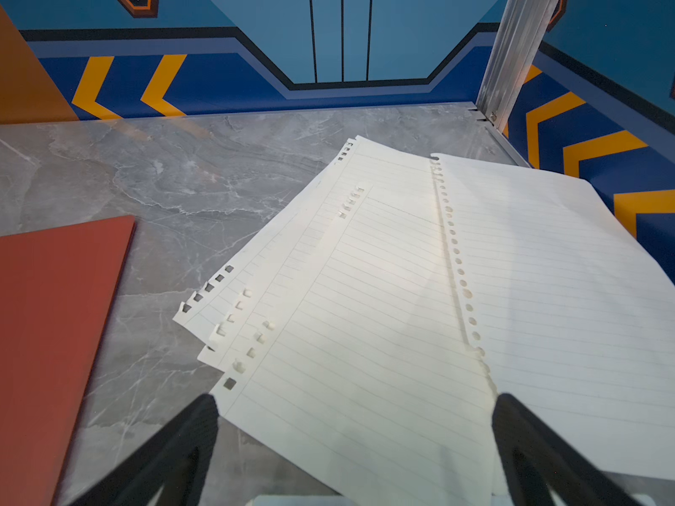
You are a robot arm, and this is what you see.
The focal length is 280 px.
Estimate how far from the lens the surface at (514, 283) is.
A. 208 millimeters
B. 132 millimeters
A
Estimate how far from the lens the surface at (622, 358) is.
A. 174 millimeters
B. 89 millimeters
A
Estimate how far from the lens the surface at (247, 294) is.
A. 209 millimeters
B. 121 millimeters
A
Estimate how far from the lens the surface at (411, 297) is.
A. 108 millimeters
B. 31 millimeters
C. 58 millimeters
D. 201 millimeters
D
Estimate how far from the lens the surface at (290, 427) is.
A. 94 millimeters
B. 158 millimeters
B
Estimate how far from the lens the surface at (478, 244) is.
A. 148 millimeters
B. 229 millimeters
B
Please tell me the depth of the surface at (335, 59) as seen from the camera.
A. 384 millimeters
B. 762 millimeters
A
